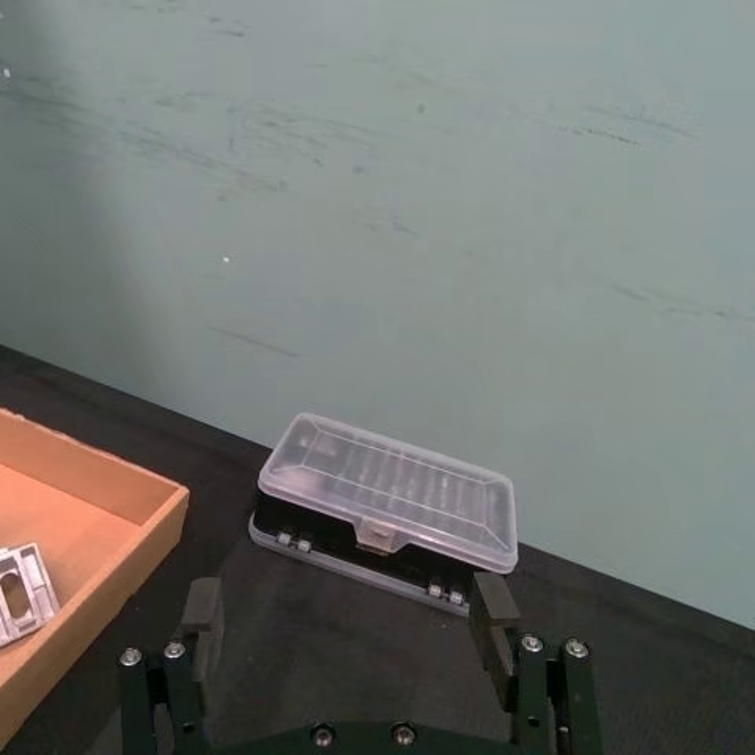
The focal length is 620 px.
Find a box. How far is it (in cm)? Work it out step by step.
Position in the image: (387, 511)
Edge pixels: (261, 470), (516, 555)
Size in pixels = √((516 - 261)² + (555 - 470)²) = 269 px
Physical size ≈ 15.4 cm
Distance = focal length · physical size / size in pixels = 620 · 15.4 / 269 = 35.5 cm
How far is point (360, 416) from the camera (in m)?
0.750
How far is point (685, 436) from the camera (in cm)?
62.5
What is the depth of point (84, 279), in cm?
81.4
